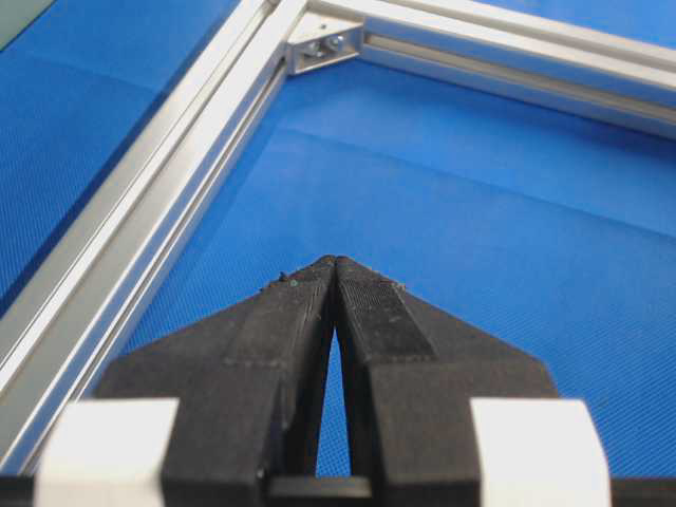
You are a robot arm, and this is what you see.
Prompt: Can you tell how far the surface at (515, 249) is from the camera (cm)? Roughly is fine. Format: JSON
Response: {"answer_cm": 25}

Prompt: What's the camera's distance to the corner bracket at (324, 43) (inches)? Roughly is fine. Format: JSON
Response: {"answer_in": 12}

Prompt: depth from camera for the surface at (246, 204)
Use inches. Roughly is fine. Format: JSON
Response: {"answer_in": 10}

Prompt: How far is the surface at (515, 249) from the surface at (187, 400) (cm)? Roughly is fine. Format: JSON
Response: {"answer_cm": 20}

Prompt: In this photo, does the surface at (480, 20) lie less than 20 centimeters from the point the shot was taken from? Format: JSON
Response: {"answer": false}

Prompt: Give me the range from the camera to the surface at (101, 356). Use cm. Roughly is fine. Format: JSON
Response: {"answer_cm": 21}

